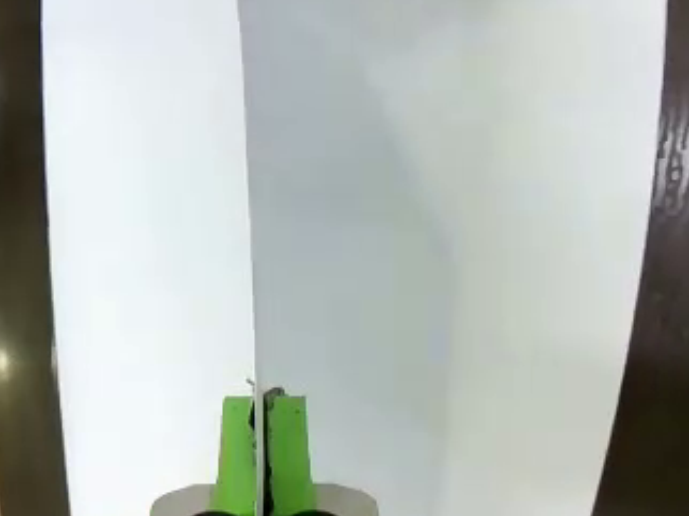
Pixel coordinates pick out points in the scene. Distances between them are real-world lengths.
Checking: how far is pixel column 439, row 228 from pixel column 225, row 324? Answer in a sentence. Pixel column 225, row 324 lies at a distance from pixel column 439, row 228 of about 3.1 inches.
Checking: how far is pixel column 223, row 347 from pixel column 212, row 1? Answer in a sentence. Pixel column 212, row 1 lies at a distance from pixel column 223, row 347 of about 4.1 inches.
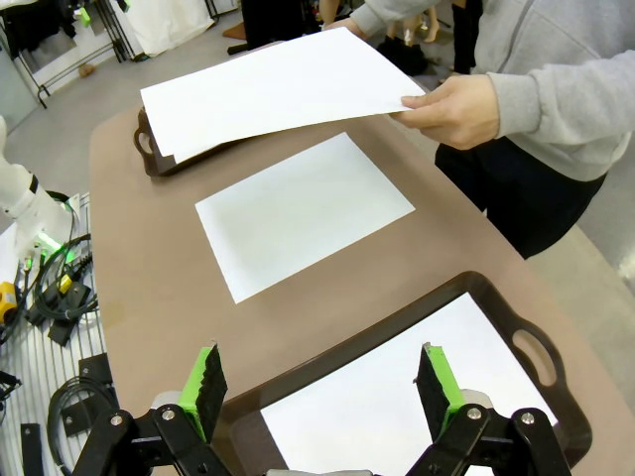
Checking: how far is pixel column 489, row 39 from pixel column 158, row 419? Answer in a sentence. Pixel column 158, row 419 lies at a distance from pixel column 489, row 39 of about 24.6 inches.
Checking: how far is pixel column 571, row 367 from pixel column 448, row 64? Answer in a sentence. Pixel column 448, row 64 lies at a distance from pixel column 571, row 367 of about 95.2 inches.
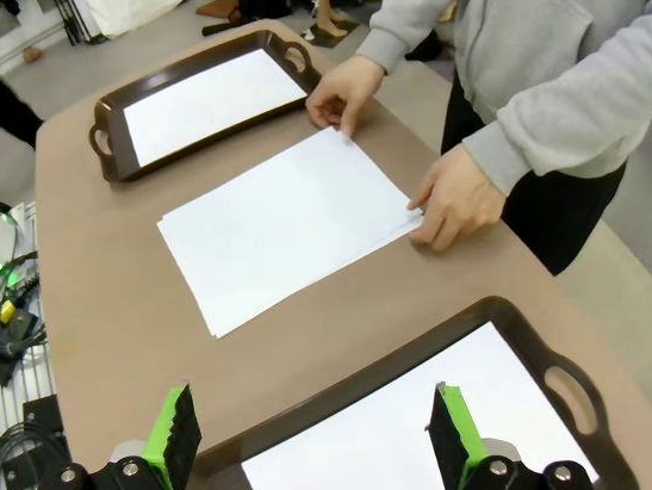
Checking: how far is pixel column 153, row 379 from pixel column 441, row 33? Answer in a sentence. Pixel column 441, row 33 lies at a distance from pixel column 153, row 379 of about 102.0 inches.
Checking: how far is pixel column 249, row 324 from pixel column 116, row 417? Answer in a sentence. Pixel column 116, row 417 lies at a distance from pixel column 249, row 324 of about 7.5 inches.
